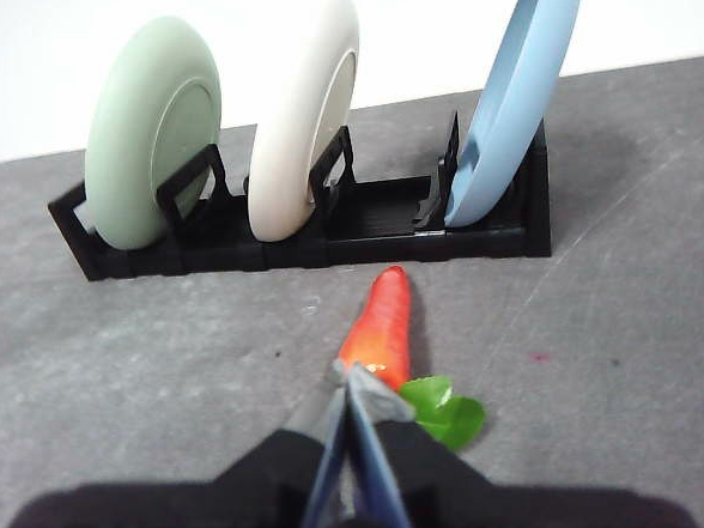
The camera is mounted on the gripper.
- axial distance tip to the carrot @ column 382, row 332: 5.8in
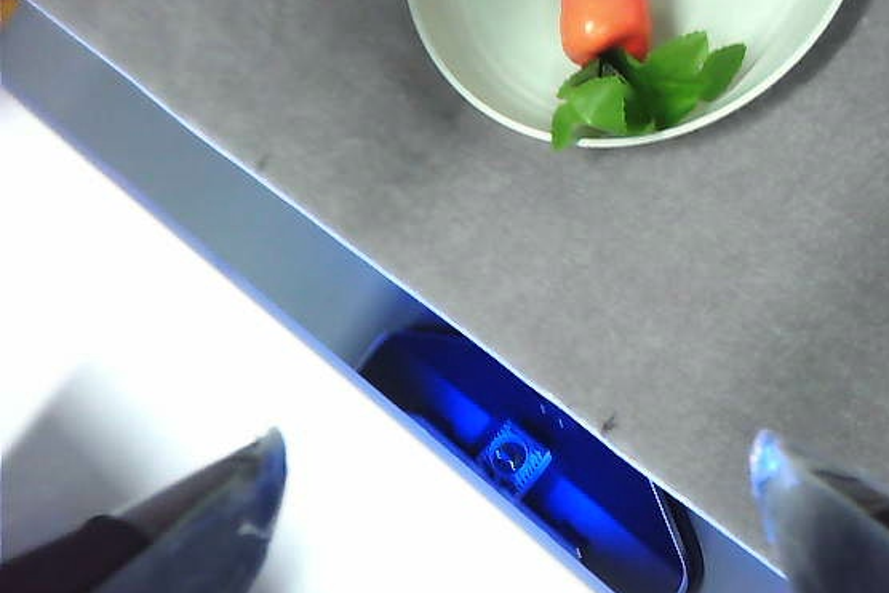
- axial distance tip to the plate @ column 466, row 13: 10.6in
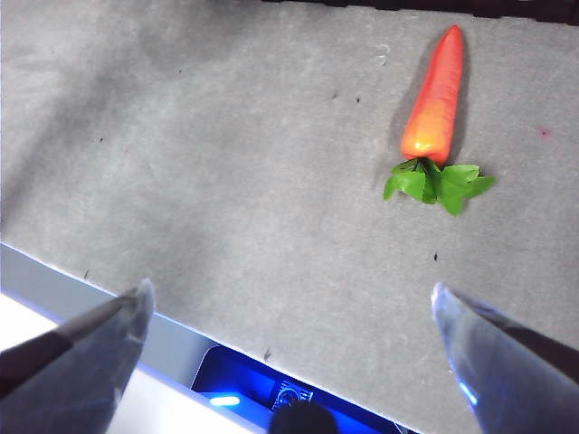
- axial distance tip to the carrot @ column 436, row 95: 9.3in
